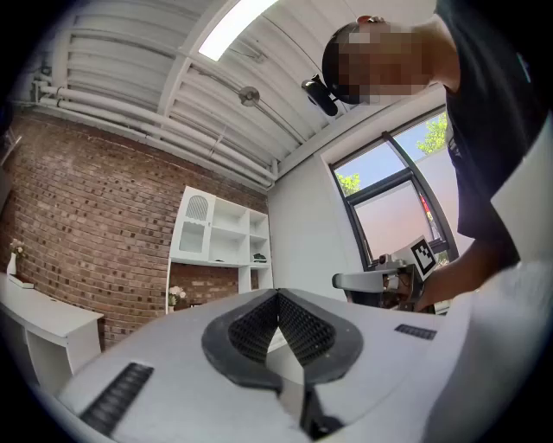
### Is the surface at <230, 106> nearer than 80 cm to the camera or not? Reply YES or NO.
NO

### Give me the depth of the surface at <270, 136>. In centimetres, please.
Approximately 173.9 cm.

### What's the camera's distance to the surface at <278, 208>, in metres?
Roughly 2.096 m.

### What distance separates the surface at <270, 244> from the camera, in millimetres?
Close to 1981 mm.

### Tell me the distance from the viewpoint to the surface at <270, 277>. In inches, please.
The depth is 57.1 in.

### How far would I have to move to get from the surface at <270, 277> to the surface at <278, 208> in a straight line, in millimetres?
Straight line: 1094 mm.

